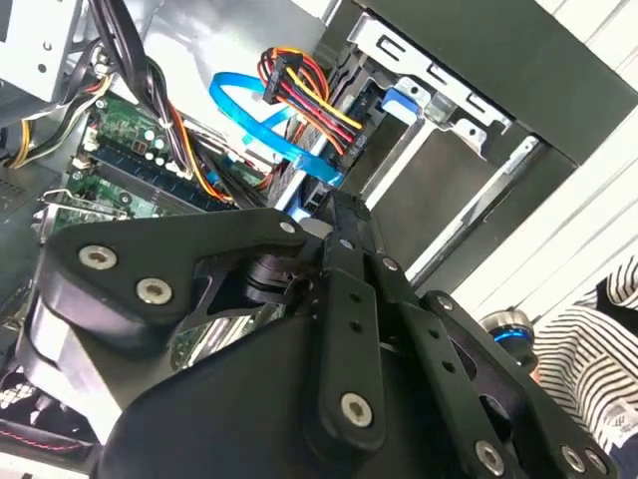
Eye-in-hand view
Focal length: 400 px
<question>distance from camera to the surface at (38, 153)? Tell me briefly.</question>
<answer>Somewhere near 323mm.</answer>
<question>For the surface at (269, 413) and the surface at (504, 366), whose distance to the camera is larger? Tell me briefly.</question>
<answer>The surface at (504, 366) is deeper.</answer>
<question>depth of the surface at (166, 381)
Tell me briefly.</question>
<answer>The surface at (166, 381) sits about 62mm away.</answer>
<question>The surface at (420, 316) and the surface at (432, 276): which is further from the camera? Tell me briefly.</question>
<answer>The surface at (432, 276), it's more distant.</answer>
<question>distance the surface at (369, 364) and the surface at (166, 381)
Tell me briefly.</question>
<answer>Close to 35mm.</answer>
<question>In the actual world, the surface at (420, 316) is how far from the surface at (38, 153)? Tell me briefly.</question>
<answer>It's about 352mm.</answer>
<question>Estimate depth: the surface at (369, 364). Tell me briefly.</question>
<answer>Close to 73mm.</answer>
